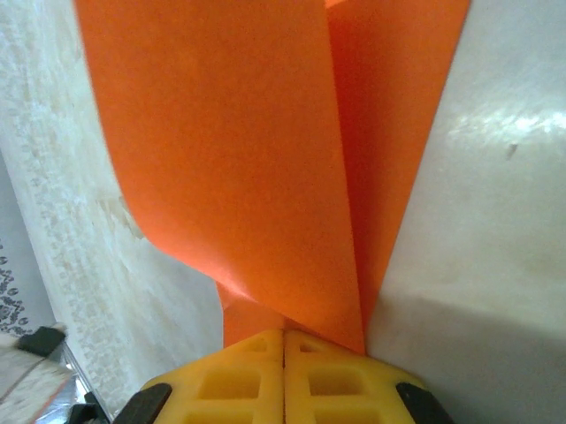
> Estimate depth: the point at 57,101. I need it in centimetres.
Roughly 20.4 cm.
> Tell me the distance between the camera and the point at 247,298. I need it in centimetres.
Roughly 9.7 cm.
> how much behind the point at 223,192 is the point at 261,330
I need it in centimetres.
Roughly 2.5 cm.
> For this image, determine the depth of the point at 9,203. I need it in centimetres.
Roughly 56.7 cm.
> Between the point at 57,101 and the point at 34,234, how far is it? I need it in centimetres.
Roughly 35.4 cm.
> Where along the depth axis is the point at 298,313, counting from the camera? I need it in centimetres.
Roughly 8.0 cm.
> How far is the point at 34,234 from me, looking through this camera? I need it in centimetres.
Roughly 47.4 cm.
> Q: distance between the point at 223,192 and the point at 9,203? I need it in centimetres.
Roughly 66.2 cm.
